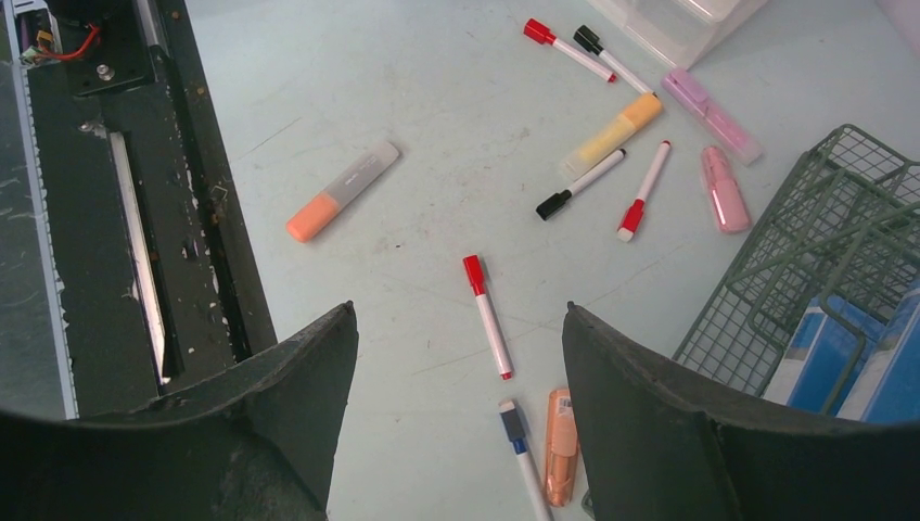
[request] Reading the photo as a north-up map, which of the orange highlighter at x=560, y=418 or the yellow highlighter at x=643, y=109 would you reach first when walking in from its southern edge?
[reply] the orange highlighter
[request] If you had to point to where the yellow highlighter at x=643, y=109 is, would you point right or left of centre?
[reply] right
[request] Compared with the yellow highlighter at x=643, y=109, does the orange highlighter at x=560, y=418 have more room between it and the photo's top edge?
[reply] yes
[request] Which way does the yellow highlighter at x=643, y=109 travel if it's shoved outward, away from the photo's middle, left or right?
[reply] right
